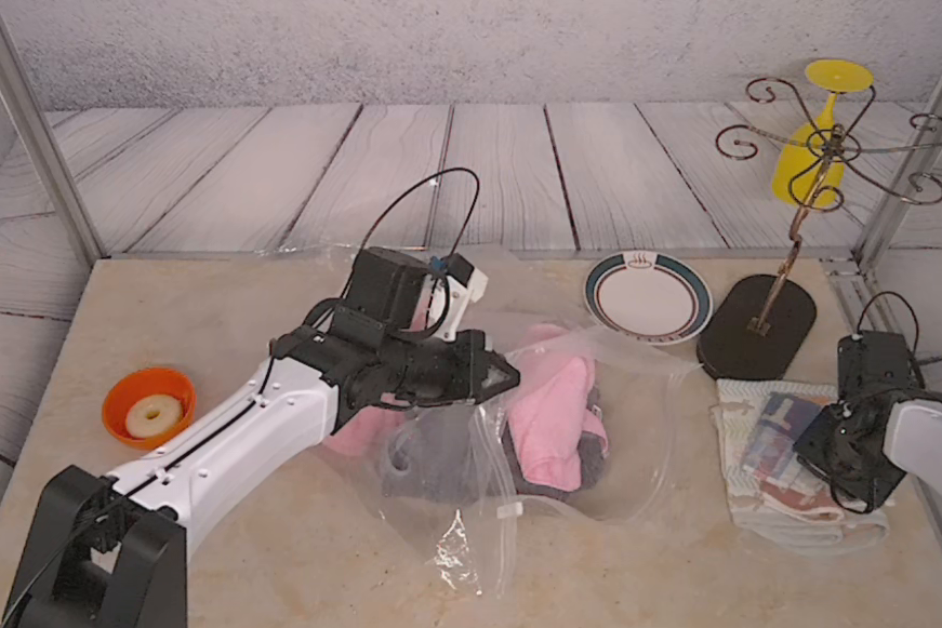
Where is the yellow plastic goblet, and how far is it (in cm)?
(811, 166), 89.2 cm
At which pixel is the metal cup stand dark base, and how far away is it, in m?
(772, 317), 1.111 m
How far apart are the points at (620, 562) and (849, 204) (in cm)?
67.0
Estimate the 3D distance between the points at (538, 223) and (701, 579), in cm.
55.7
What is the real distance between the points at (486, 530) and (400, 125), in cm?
56.6
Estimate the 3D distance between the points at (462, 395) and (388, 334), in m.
0.103
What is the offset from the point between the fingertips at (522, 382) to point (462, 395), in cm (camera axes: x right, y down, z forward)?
-6.4, 0.5, -8.6
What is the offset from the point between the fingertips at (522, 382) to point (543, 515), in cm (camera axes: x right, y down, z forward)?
2.4, 14.1, 2.4
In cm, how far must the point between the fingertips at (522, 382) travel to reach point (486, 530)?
15.3
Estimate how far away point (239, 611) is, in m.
0.892
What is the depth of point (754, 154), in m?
0.892
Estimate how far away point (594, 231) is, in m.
1.249
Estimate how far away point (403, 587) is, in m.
0.905
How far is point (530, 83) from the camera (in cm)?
105.7
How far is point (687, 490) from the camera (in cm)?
97.7
